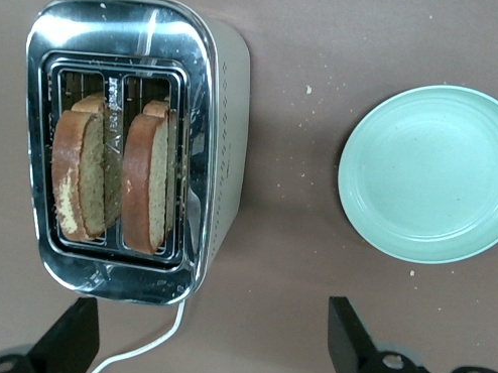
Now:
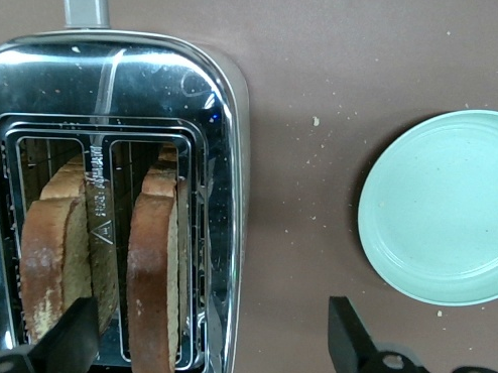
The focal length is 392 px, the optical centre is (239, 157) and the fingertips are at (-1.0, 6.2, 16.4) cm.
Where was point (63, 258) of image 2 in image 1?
[81, 149]
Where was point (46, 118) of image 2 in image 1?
[80, 56]
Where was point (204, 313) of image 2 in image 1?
[185, 216]
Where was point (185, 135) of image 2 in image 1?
[177, 74]
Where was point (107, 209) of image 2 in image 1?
[118, 127]
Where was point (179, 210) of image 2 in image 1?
[170, 131]
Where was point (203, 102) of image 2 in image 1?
[189, 48]
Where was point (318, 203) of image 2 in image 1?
[307, 162]
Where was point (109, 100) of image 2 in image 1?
[124, 43]
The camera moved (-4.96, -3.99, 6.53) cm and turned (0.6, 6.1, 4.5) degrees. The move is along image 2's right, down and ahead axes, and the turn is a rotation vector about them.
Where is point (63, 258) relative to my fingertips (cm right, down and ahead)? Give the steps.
Same point in image 1: (81, 149)
Lens distortion: small
With the camera's turn undone = (81, 149) rotated by (-0.6, -6.1, -4.5) degrees = (30, 168)
Shift in y = 168 − 258 = -90 px
Pixels from centre = 168 − 157 = 11 px
Depth = (focal length × move down − pixels from centre × move ahead) ÷ shift = (392 × (-3.99) − 11 × 6.53) ÷ (-90) = (-1564.08 − 71.83) ÷ (-90) = -1635.91 ÷ (-90) = 18.2 cm
Right of the camera = (x − centre x) × depth ÷ focal length = (63 − 239) × 18.2 ÷ 392 = -8.2 cm
Down from the camera = (y − centre y) × depth ÷ focal length = (258 − 157) × 18.2 ÷ 392 = 4.7 cm
Offset = (right, down, depth) − fingertips = (-8.2, 4.7, 18.2) − (-1.0, 6.2, 16.4) = (-7.2, -1.5, 1.8) cm
Between the fingers? no
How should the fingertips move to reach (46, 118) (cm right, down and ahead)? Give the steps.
Same point in image 1: (80, 56)
Lens distortion: small
With the camera's turn undone = (80, 56) rotated by (-0.6, -6.1, -4.5) degrees = (22, 70)
Shift in y = 70 − 118 = -48 px
Pixels from centre = 70 − 157 = -87 px
Depth = (focal length × move down − pixels from centre × move ahead) ÷ shift = (392 × (-3.99) − (-87) × 6.53) ÷ (-48) = (-1564.08 − (-568.11)) ÷ (-48) = -995.97 ÷ (-48) = 20.7 cm
Right of the camera = (x − centre x) × depth ÷ focal length = (46 − 239) × 20.7 ÷ 392 = -10.2 cm
Down from the camera = (y − centre y) × depth ÷ focal length = (118 − 157) × 20.7 ÷ 392 = -2.1 cm
Offset = (right, down, depth) − fingertips = (-10.2, -2.1, 20.7) − (-1.0, 6.2, 16.4) = (-9.2, -8.3, 4.3) cm
Between the fingers? no
